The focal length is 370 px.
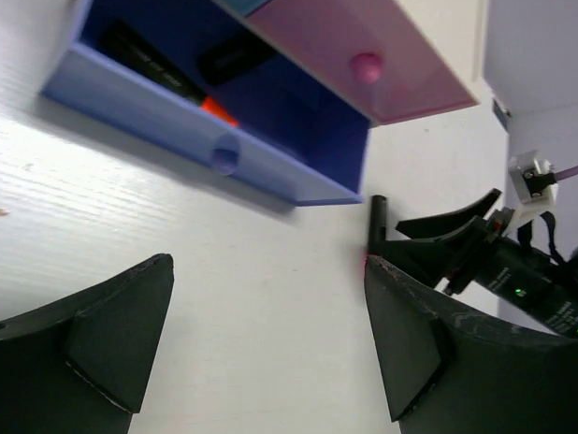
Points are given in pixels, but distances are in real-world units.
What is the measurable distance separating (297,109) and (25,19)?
8.69 inches

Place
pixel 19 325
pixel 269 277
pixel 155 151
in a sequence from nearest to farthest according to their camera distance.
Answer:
1. pixel 19 325
2. pixel 155 151
3. pixel 269 277

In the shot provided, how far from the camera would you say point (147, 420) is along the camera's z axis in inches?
9.81

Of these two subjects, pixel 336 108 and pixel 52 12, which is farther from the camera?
pixel 336 108

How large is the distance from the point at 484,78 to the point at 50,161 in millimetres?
844

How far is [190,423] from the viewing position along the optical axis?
0.893ft

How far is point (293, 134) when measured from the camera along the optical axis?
1.162ft

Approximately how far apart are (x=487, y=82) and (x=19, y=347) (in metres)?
0.92

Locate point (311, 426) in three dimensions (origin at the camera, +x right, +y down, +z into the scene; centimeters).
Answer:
(2.3, 21.2, 36.5)

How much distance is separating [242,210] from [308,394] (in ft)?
0.65

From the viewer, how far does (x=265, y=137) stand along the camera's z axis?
13.03 inches

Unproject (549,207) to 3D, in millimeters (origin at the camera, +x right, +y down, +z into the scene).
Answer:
(232, -9, 329)

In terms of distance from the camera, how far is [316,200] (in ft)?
1.07

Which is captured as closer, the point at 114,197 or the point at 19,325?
the point at 19,325

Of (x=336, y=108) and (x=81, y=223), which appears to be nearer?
(x=81, y=223)

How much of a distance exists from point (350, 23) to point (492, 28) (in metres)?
0.61

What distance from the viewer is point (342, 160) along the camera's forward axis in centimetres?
33.1

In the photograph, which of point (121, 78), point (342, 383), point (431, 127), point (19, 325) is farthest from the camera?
point (431, 127)

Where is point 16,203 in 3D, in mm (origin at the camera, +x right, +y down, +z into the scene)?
(-154, -8, 202)

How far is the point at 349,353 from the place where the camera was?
0.41m

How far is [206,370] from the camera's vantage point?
0.929ft

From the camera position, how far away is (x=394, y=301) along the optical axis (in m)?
0.11

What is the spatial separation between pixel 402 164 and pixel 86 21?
0.40 meters
